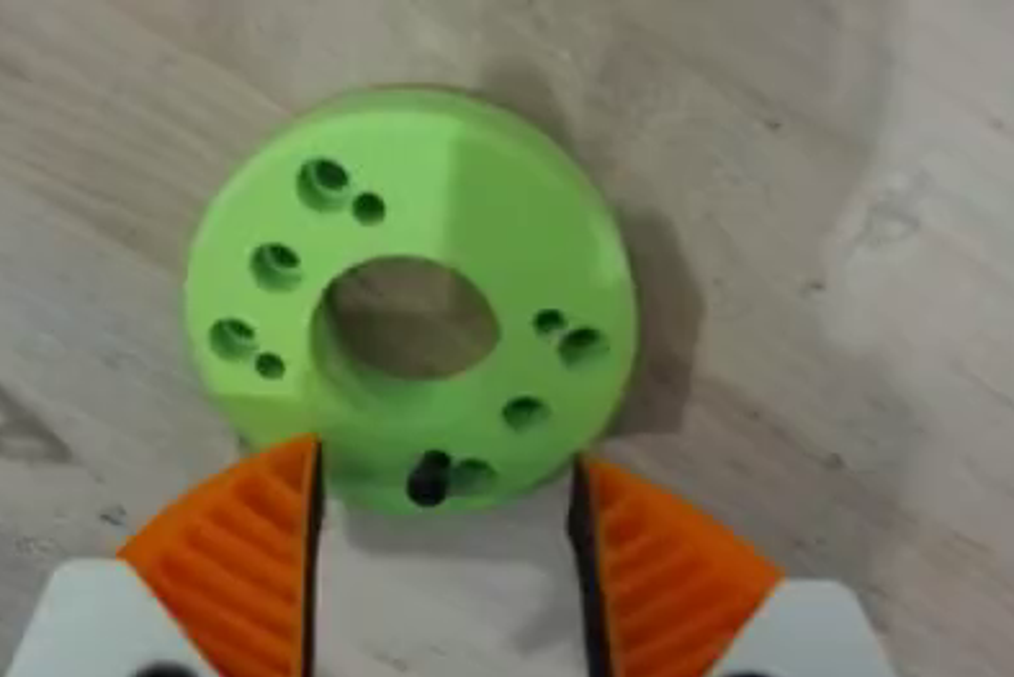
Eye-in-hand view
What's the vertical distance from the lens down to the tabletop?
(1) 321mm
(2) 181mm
2
